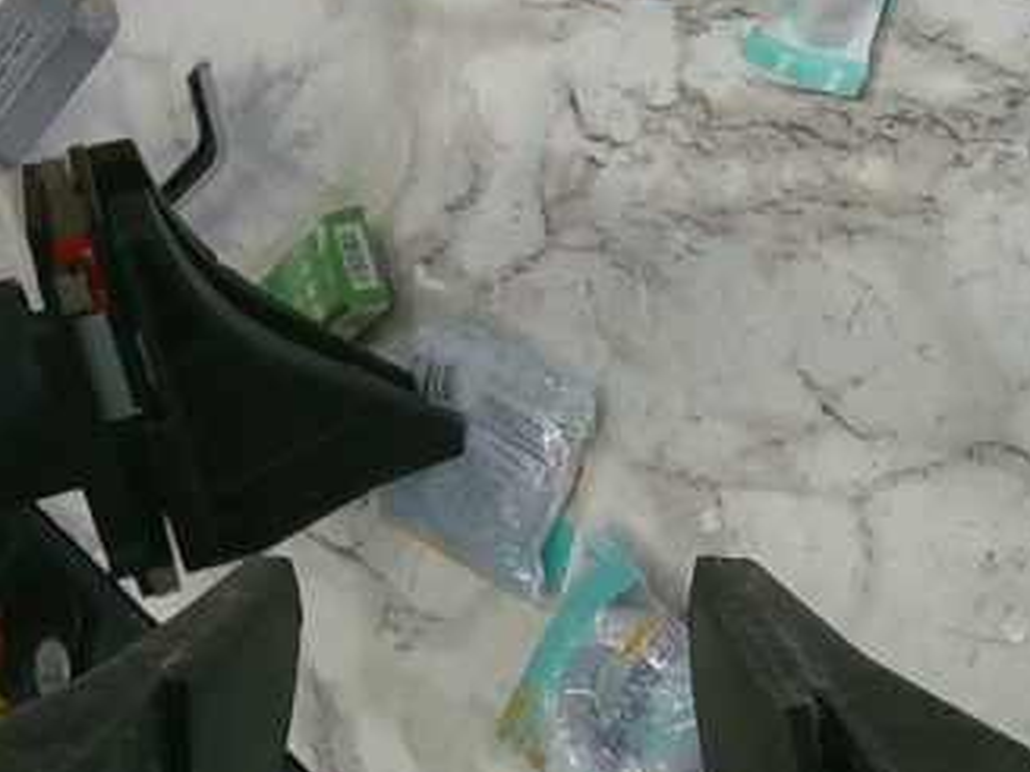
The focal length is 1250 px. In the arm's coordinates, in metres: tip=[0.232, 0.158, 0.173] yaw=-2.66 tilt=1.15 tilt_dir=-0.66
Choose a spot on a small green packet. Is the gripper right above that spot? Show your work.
Small green packet: pixel (332, 275)
Going straight down, the gripper lands at: (1015, 556)
Gap right in the picture ≈ -0.206 m
Gap up in the picture ≈ 0.088 m
Picture right, in the arm's axes = (cos(yaw), sin(yaw)) = (cos(-2.66), sin(-2.66)) = (-0.886, -0.463)
Picture up, in the arm's axes = (-sin(yaw), cos(yaw)) = (0.463, -0.886)
Move = gap right × picture right + gap up × picture up = -0.206 × (-0.886, -0.463) + 0.088 × (0.463, -0.886) = (0.223, 0.017) m
Target = tip + move = (0.232, 0.158) + (0.223, 0.017) = (0.455, 0.175) m
Distance to move = √(0.223² + 0.017²) = 0.224 m
Lined up (within 0.02 m)? 0.224 ≥ 0.02, so no
